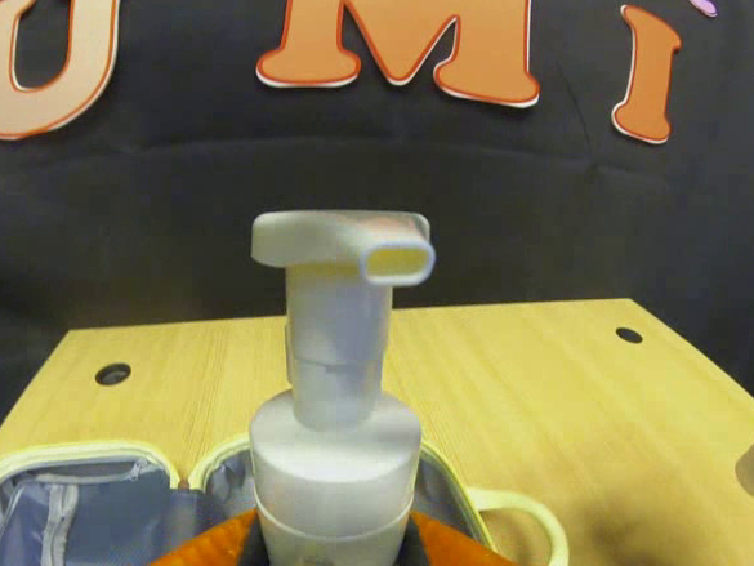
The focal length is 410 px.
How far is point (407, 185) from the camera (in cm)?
55.0
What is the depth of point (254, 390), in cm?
55.6
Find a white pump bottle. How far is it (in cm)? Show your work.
Pixel: (333, 429)
Endpoints: (250, 425), (420, 427)
Apparent span = √((420 - 250)² + (427 - 425)²) = 170 px
True span ≈ 4.1 cm
Distance = focal length × true span / apparent span = 410 × 4.1 / 170 = 9.9 cm
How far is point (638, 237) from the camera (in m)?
0.642
